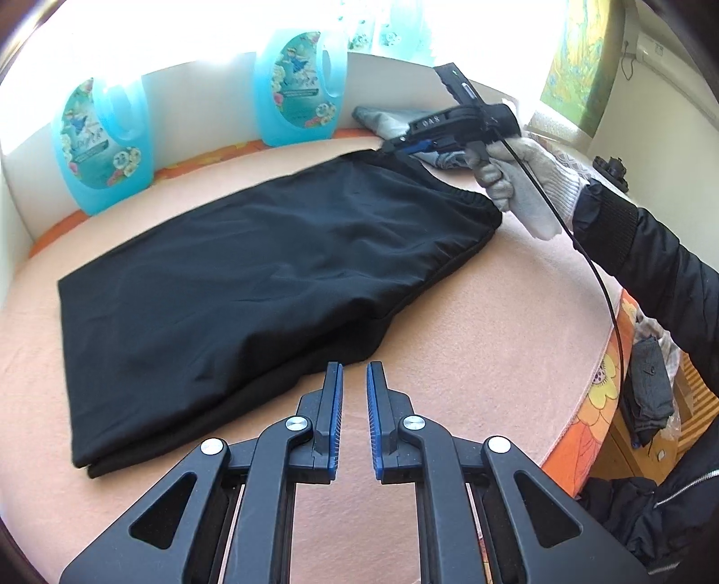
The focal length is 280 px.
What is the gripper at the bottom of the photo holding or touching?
Nothing; its jaws are open and empty.
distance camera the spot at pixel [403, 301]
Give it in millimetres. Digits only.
196
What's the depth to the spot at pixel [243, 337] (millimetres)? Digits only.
161
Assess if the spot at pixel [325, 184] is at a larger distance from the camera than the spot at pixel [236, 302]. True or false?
true
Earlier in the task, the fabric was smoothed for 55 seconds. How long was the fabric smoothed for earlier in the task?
It was smoothed for 55 seconds.
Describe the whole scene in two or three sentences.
A black piece of fabric is spread over a peach blanket, with an orange flowered cover showing around the edges. Light blue jugs with floral labels stand near the bright back of the scene. On the right, a person in a dark jacket and pale glove holds a black device with a cable at the fabric's far end, while an open gripper is in the foreground.
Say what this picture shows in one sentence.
A black piece of fabric lies on a peach-coloured surface, with an open gripper in the foreground and a gloved hand holding another device at the fabric's far end.
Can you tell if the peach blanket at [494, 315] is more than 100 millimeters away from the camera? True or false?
true
